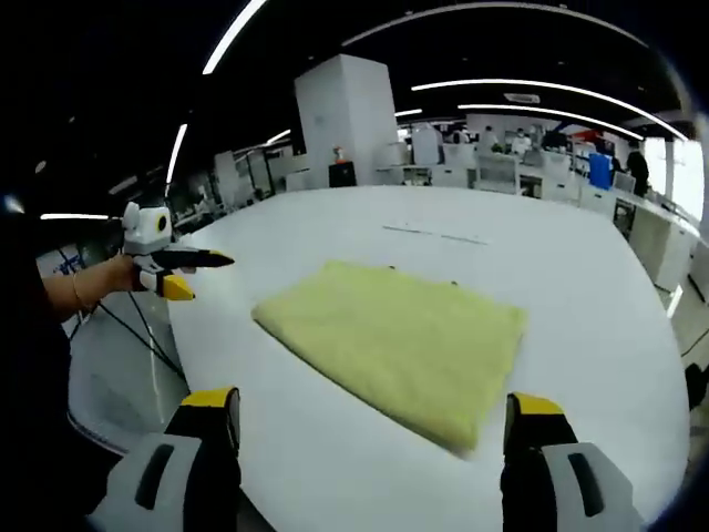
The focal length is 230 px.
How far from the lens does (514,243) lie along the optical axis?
445 mm

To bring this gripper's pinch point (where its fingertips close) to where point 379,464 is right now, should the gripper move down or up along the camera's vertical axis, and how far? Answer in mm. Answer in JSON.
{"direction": "down", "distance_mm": 92}

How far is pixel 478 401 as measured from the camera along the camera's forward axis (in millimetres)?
183

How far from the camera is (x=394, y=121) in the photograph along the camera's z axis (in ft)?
9.813

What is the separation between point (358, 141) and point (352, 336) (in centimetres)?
304.1

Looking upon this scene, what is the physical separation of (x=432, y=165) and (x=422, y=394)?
252.8cm

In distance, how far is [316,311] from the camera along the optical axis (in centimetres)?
34.4

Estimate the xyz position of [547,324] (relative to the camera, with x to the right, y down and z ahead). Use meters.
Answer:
(0.237, 0.051, 0.241)

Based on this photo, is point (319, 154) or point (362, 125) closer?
point (362, 125)

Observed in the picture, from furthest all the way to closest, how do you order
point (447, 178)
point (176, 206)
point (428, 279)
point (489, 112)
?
point (489, 112), point (176, 206), point (447, 178), point (428, 279)

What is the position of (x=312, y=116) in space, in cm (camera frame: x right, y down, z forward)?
(-80.1, -245.6, 270.4)

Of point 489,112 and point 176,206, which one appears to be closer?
point 176,206

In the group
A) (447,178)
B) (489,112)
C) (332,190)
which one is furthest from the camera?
(489,112)

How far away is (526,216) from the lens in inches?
23.00

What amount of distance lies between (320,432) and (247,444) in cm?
8.2

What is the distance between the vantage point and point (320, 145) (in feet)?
9.519

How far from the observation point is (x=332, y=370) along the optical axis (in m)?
0.250

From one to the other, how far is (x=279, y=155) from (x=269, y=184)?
803 millimetres

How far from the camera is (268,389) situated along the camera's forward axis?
234 millimetres

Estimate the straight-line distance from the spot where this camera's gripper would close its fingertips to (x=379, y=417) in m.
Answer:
0.094

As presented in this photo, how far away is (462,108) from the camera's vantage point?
471.9 cm

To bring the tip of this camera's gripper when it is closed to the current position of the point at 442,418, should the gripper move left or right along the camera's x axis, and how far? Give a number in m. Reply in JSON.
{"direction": "right", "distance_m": 0.055}

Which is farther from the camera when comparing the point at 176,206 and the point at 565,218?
the point at 176,206

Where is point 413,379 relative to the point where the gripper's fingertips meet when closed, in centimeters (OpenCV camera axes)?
(3.5, 4.0, 9.6)

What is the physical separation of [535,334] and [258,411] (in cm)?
33.7

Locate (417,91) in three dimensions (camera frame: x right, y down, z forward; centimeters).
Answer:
(123.8, -492.4, 434.7)

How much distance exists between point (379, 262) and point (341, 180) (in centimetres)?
265.8
